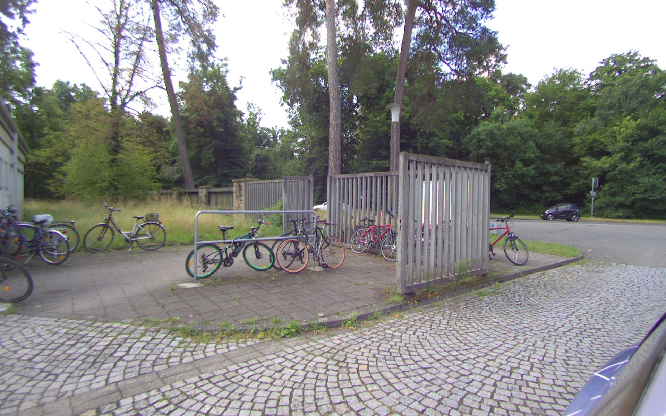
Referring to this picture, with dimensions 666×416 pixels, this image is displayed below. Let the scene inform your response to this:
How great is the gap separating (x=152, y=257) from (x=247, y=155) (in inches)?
1558

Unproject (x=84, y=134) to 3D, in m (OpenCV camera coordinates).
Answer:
(-16.26, -4.45, 22.89)

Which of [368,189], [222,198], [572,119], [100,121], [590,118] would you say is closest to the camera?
[368,189]

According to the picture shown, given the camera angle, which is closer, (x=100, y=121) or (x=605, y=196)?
(x=100, y=121)

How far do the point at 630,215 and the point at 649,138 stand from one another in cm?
791

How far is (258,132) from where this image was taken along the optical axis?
74.7 meters

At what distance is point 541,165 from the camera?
140 ft

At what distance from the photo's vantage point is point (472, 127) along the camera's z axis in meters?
45.0

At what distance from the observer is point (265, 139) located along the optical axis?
247ft

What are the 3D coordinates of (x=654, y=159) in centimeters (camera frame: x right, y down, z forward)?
(3263, -426, 3448)

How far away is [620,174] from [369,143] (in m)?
26.1

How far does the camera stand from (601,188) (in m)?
38.4

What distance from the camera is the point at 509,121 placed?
38.8 metres

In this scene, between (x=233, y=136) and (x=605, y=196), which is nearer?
(x=605, y=196)

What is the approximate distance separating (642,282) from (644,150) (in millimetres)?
38304

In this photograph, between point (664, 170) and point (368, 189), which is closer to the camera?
point (368, 189)

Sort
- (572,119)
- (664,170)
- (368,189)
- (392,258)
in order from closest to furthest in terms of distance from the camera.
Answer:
(392,258)
(368,189)
(664,170)
(572,119)

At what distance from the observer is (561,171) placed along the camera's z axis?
41.4 meters

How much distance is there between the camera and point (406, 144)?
38.9 m

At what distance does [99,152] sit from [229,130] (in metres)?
25.8

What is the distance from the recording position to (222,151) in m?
48.9

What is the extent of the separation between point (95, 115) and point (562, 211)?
36.4m

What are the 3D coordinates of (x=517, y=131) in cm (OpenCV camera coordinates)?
(2148, -788, 3916)
